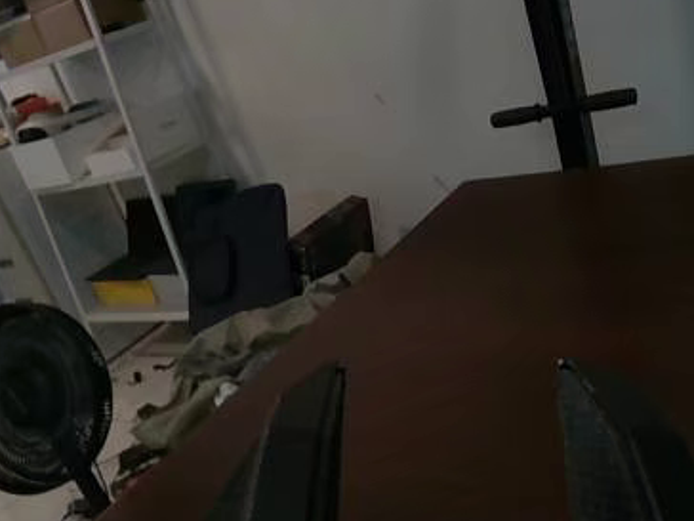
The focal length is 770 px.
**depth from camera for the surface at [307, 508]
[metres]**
0.075

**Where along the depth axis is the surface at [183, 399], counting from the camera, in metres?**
1.265

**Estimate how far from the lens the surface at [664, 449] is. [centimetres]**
8.1

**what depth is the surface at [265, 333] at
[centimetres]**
126.0

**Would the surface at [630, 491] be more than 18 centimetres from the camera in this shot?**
no

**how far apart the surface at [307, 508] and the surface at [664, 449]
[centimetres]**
3.8

